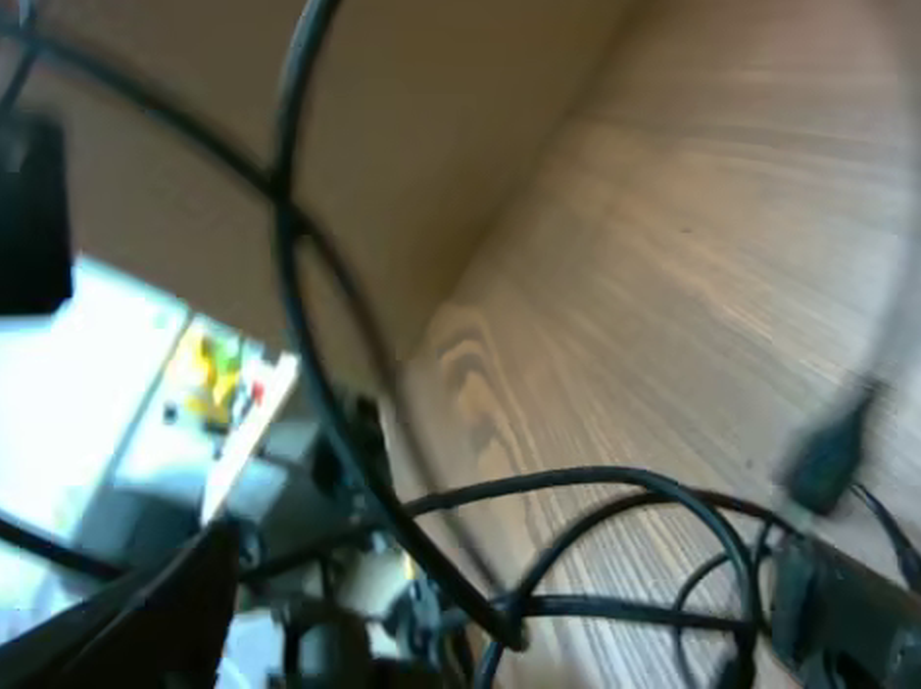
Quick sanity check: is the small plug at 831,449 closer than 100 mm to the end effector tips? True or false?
false

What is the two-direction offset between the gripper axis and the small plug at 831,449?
right 178 mm; down 136 mm

